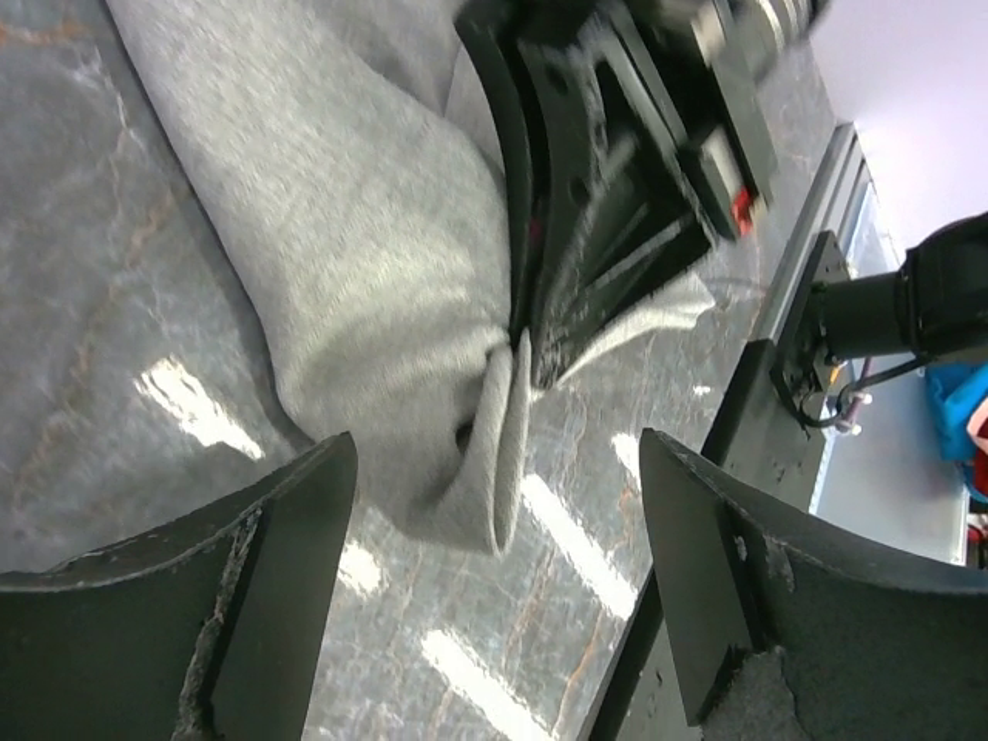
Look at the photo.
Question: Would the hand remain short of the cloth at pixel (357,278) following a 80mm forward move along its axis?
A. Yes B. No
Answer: B

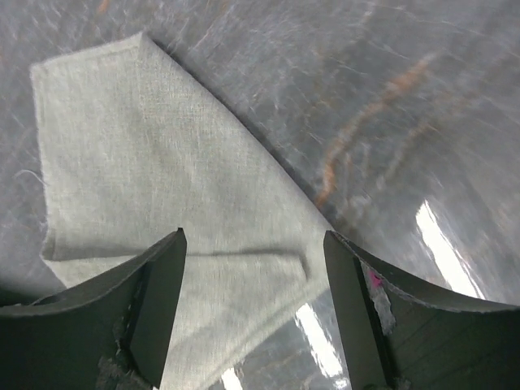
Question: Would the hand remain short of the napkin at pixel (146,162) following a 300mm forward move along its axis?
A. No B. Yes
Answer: A

